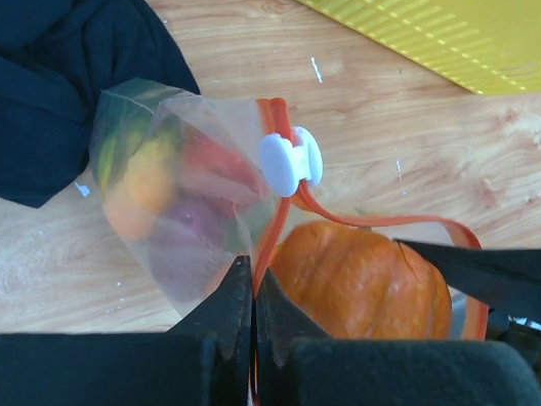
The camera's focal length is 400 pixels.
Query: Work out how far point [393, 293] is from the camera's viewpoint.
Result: 14.1 centimeters
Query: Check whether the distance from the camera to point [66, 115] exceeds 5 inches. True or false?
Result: true
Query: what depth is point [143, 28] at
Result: 30.8 centimeters
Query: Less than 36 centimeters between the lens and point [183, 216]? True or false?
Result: true
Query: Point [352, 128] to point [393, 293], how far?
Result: 31.5 centimeters
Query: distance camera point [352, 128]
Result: 43.2 centimeters
